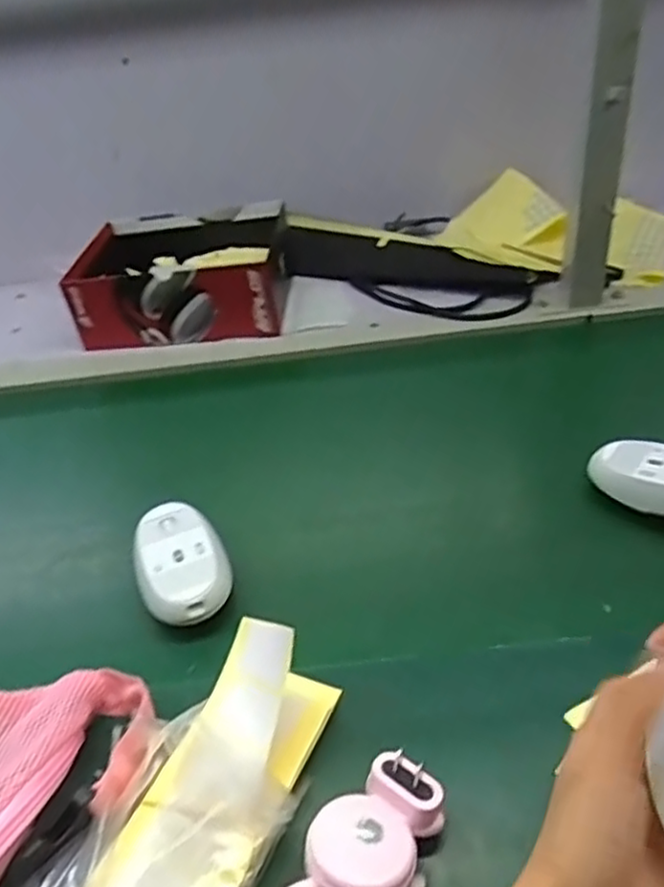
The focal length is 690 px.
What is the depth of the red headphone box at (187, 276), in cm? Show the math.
Edges: (60, 288), (284, 267)
Physical size ≈ 27.7 cm
Size in the image = √((284 - 60)² + (288 - 267)²) = 225 px
Depth = focal length · physical size / size in the image = 690 · 27.7 / 225 = 84.9 cm
